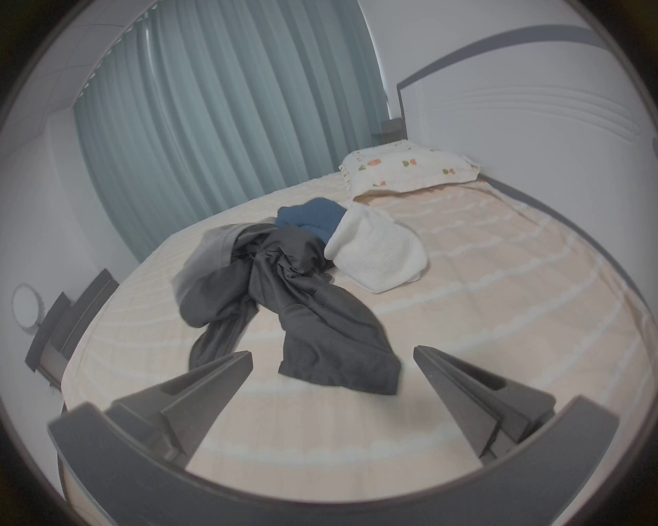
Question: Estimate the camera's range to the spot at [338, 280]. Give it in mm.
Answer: 291 millimeters

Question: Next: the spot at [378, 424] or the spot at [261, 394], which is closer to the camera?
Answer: The spot at [378, 424]

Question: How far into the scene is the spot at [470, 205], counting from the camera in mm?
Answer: 357 millimeters

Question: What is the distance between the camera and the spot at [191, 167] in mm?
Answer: 1162 millimeters

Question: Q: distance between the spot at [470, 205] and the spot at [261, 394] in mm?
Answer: 559 millimeters

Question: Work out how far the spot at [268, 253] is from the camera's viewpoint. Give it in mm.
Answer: 291 millimeters

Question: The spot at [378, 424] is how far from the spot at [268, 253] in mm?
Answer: 276 millimeters

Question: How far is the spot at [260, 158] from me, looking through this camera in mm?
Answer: 1199 millimeters

